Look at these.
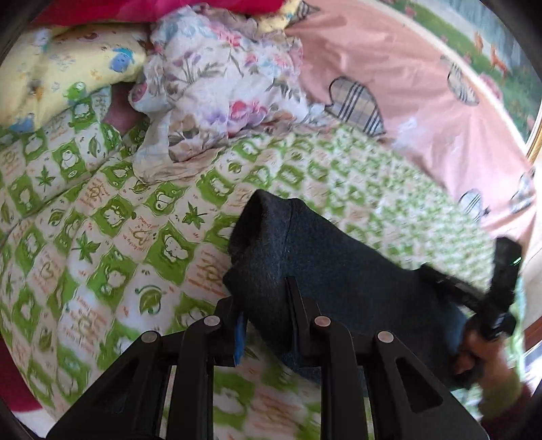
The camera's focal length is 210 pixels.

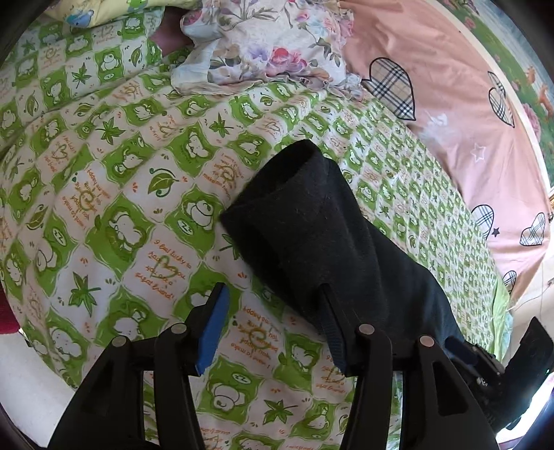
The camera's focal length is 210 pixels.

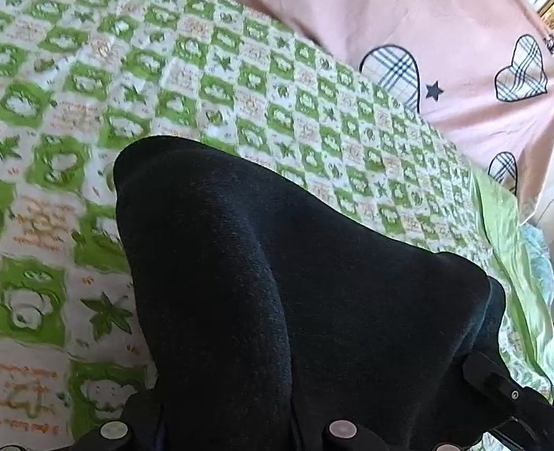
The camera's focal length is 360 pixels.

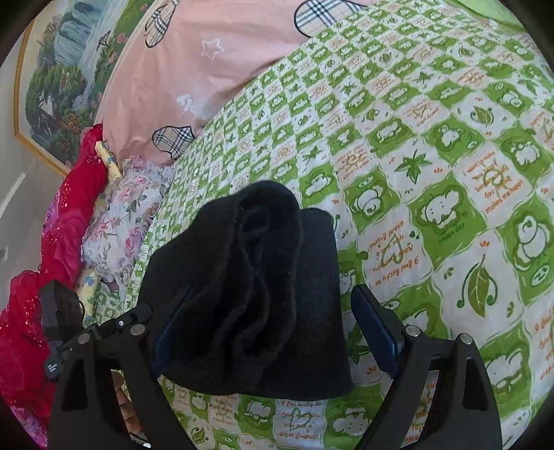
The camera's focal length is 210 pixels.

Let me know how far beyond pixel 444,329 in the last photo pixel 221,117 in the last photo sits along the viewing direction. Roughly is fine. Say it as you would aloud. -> Three hundred eighty-eight millimetres.
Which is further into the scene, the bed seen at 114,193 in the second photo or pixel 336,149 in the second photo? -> Pixel 336,149 in the second photo.
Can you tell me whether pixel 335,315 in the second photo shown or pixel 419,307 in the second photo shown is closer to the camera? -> Pixel 335,315 in the second photo shown.
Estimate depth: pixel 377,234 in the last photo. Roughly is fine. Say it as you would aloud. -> One hundred twenty-six millimetres.
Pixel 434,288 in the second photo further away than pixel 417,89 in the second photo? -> Nope.
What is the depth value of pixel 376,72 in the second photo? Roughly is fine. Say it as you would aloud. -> Three hundred ninety-seven millimetres.
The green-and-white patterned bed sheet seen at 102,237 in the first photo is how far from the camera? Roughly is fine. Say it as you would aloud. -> One hundred forty millimetres.
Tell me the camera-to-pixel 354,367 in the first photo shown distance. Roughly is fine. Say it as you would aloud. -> Fifty millimetres.
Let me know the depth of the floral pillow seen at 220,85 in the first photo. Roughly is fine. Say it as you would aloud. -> Two hundred twenty-three millimetres.
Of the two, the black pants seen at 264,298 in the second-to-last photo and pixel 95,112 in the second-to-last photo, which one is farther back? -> Pixel 95,112 in the second-to-last photo.
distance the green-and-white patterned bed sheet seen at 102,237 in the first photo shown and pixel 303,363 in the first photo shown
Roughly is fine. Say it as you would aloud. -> One hundred seventy-eight millimetres.
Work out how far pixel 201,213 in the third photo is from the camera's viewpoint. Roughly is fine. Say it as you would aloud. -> One hundred eight millimetres.
